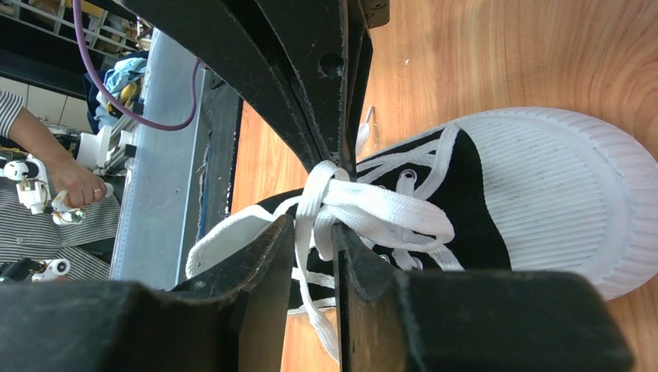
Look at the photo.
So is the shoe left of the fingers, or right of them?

right

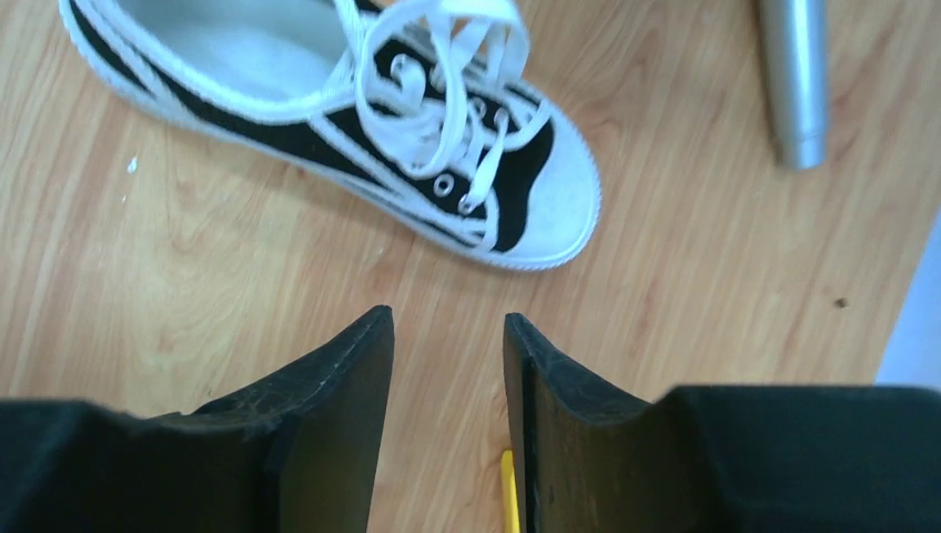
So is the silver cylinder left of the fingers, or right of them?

right

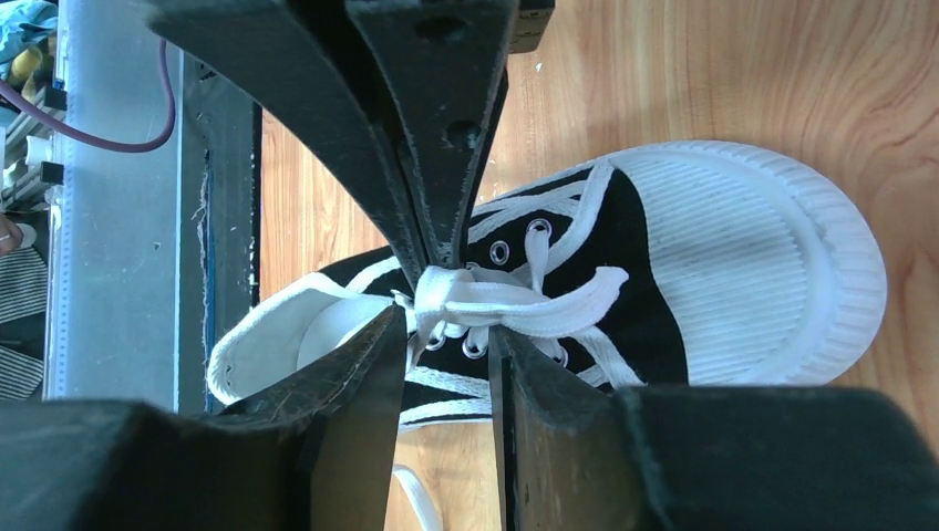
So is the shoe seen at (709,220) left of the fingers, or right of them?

right

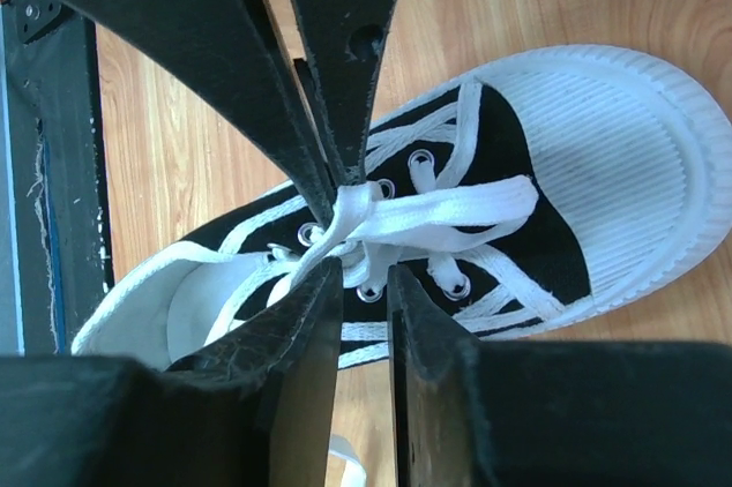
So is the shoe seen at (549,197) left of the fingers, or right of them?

right

